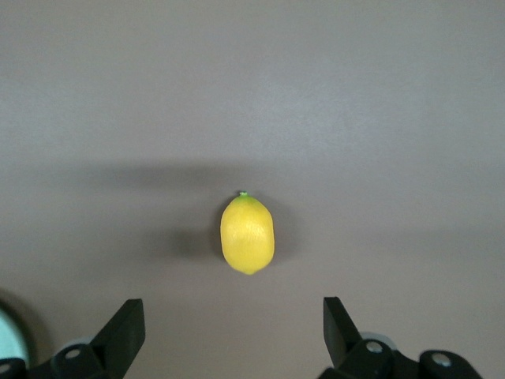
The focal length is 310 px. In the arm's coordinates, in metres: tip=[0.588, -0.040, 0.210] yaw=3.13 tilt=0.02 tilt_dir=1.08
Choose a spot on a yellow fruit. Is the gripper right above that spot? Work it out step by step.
Yellow fruit: pixel (248, 242)
Spot straight below the gripper: (244, 228)
Gap right in the picture: about 0.003 m
Gap up in the picture: about -0.015 m
Picture right, in the arm's axes = (cos(yaw), sin(yaw)) = (cos(3.13), sin(3.13)) = (-1.000, 0.012)
Picture up, in the arm's axes = (-sin(yaw), cos(yaw)) = (-0.012, -1.000)
Move = gap right * picture right + gap up * picture up = 0.003 * (-1.000, 0.012) + (-0.015) * (-0.012, -1.000) = (-0.003, 0.015) m
New position = tip + move = (0.588, -0.040) + (-0.003, 0.015) = (0.585, -0.025) m
Length of the move = sqrt((-0.003)^2 + 0.015^2) = 0.015 m
Lined up (within 0.02 m)? 0.015 < 0.02, so yes
